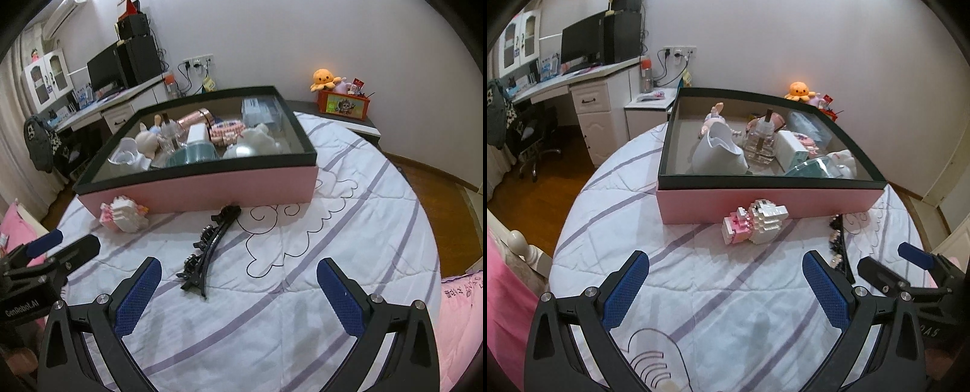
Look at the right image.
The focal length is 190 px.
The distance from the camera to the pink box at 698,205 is 15.3 cm.
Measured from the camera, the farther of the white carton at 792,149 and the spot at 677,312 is the white carton at 792,149.
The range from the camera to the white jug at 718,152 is 16.4 cm.
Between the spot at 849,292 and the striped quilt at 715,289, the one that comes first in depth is the spot at 849,292.
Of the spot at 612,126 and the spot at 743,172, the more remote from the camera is the spot at 612,126.
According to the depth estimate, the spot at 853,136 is 132.8 cm from the camera.
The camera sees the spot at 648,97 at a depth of 103.0 cm.
